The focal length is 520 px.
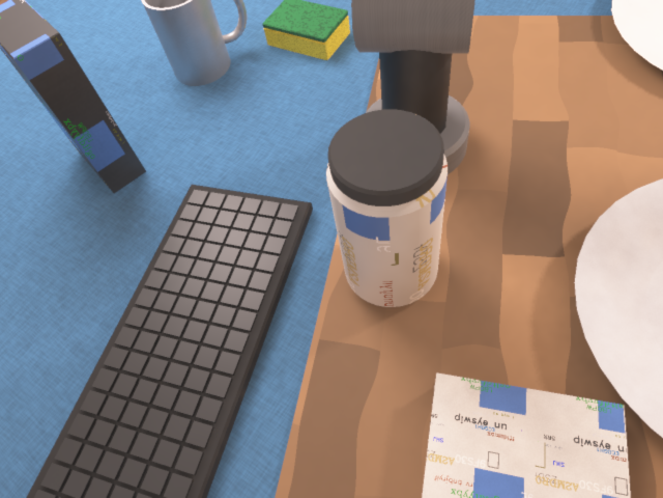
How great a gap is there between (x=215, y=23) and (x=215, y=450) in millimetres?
464

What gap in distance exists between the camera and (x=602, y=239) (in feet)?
1.396

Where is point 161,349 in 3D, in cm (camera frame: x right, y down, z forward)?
(-14.1, 8.3, 42.5)

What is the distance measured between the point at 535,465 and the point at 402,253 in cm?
16.1

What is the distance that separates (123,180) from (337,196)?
0.309 meters

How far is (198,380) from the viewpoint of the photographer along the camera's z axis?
1.335ft

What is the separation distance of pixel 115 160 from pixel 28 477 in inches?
11.71

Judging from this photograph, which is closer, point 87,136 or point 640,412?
point 640,412

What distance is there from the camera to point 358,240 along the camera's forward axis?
35.8cm

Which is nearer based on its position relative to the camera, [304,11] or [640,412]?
[640,412]

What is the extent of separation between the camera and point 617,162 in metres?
0.489

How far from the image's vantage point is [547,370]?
0.394 m

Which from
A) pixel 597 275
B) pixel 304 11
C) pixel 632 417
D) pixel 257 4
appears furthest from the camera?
pixel 257 4

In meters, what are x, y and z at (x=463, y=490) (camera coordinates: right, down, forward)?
(0.085, 0.155, 0.338)

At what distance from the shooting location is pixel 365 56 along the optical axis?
0.620 meters

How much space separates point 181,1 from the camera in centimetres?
61.0

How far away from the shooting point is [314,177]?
0.527 metres
